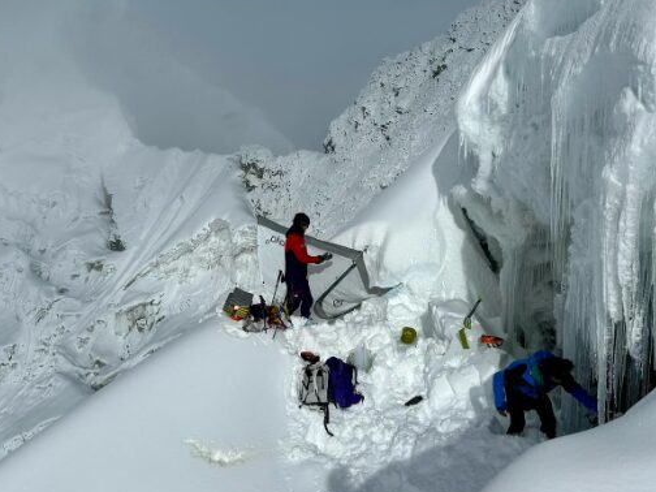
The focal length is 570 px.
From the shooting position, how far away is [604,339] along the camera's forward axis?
5190mm

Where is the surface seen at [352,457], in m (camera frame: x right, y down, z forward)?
(0.25, 2.21, 5.95)

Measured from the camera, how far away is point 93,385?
2653cm

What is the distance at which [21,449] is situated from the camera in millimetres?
6334

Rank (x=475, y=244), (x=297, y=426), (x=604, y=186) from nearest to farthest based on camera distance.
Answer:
1. (x=604, y=186)
2. (x=297, y=426)
3. (x=475, y=244)

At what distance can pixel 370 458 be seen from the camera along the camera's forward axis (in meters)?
5.85

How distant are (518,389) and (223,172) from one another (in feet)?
92.9

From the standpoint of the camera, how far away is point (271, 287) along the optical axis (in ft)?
30.1

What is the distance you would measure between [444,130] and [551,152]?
38.0ft

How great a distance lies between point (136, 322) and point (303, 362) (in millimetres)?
21937

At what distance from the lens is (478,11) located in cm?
2522

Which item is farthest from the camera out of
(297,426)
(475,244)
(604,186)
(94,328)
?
(94,328)

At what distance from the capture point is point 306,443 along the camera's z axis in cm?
626

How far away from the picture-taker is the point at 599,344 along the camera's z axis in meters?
5.22

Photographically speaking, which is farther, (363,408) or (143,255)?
(143,255)

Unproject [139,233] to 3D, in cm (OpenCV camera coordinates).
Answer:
(-1089, -72, 3254)

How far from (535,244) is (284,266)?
375 cm

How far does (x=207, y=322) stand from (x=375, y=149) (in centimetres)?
1660

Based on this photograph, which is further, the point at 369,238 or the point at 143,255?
the point at 143,255

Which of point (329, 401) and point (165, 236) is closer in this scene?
point (329, 401)

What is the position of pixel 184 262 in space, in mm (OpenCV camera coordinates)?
(-7064, 797, 27647)

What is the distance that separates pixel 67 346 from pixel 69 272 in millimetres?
5405

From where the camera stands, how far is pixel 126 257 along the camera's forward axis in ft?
103
